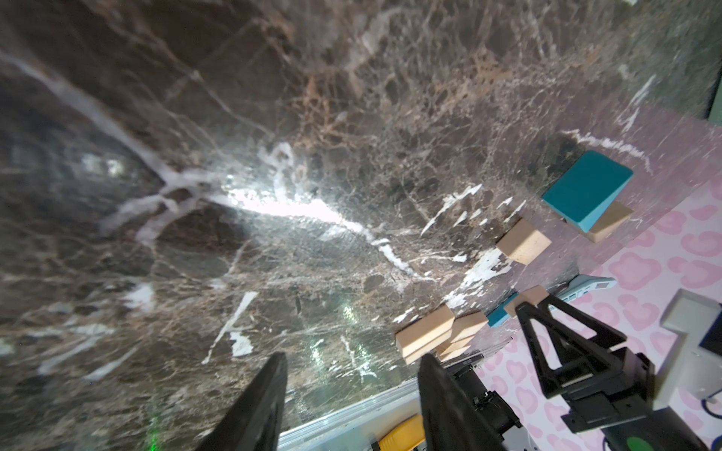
- Camera-to-point (279, 231) range?
[A] 6.9 cm
[B] 9.9 cm
- B
- Camera-to-point (150, 364) range?
[A] 7.2 cm
[B] 4.5 cm
[C] 11.5 cm
[D] 18.5 cm
- C
- Camera-to-point (67, 330) range?
[A] 8.5 cm
[B] 1.3 cm
[C] 4.6 cm
[D] 2.5 cm
- A
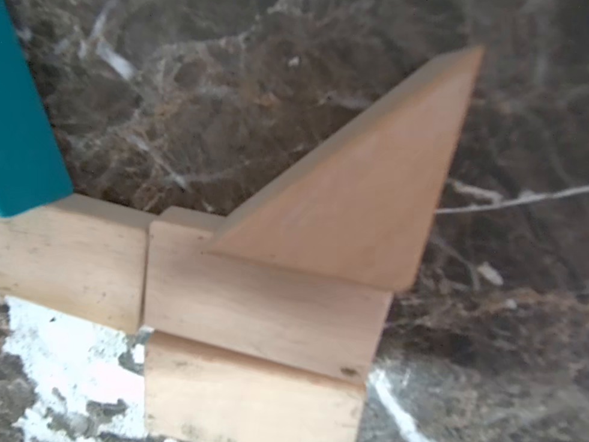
- Camera-to-point (68, 169) range?
[A] 10.8 cm
[B] 18.2 cm
[C] 51.0 cm
[D] 30.4 cm
- A
- Camera-to-point (266, 339) range?
[A] 16.6 cm
[B] 26.7 cm
[C] 10.3 cm
[D] 6.4 cm
- C
- Camera-to-point (75, 8) range?
[A] 15.6 cm
[B] 6.0 cm
[C] 9.7 cm
- C
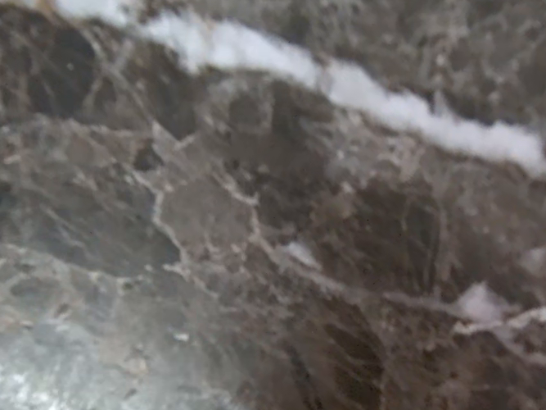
- Camera-to-point (375, 53) range?
[A] 2.4 cm
[B] 4.7 cm
[C] 9.1 cm
[D] 17.6 cm
- C
- Camera-to-point (223, 306) range?
[A] 2.0 cm
[B] 3.4 cm
[C] 9.8 cm
[D] 5.7 cm
- C
- Camera-to-point (466, 41) range?
[A] 8.8 cm
[B] 16.6 cm
- A
